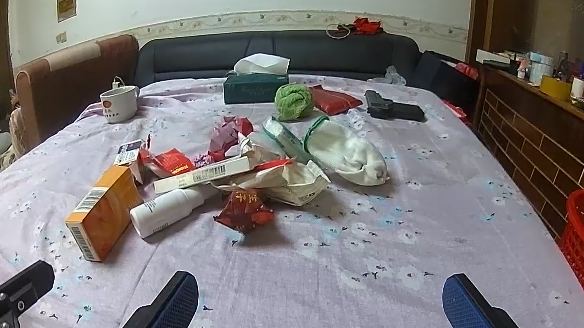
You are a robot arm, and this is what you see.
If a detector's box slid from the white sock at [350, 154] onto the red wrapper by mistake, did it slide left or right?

left

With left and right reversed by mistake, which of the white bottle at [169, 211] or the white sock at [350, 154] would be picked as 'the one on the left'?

the white sock

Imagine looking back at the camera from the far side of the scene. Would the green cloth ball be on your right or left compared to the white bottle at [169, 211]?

left

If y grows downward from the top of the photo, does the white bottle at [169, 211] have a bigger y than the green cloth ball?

yes

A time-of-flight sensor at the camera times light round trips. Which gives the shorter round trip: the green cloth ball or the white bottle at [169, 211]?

the white bottle

